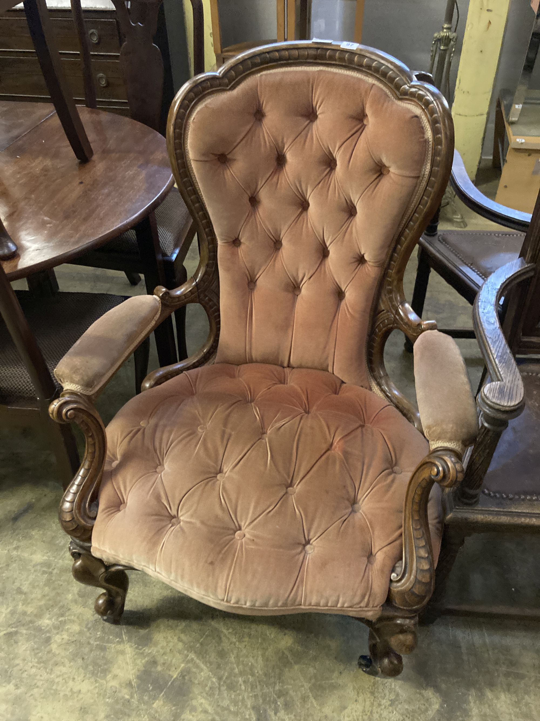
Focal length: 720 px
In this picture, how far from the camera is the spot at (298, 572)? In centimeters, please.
115.2

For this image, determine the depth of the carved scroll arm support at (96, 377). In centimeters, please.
122.1

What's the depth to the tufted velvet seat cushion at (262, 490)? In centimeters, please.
123.0

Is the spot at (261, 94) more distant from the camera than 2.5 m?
No.

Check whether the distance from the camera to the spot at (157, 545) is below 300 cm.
Yes.

